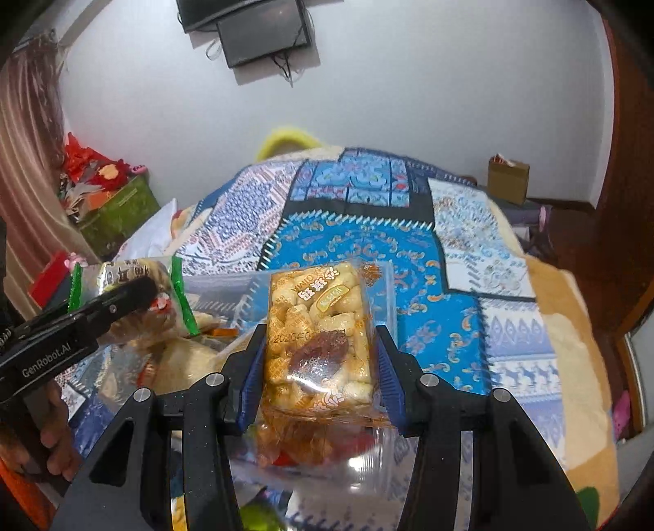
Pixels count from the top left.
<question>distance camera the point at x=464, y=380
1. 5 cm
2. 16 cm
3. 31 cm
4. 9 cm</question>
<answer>2</answer>
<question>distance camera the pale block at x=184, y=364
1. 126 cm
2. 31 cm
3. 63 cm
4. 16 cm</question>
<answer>4</answer>
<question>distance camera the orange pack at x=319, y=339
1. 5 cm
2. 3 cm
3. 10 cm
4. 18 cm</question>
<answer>3</answer>
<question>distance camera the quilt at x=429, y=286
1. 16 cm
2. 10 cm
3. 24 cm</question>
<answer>3</answer>
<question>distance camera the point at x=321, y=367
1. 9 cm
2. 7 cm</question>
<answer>1</answer>
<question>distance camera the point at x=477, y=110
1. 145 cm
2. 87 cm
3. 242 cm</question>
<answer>2</answer>
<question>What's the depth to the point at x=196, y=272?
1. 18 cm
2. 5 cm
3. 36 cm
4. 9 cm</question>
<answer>3</answer>
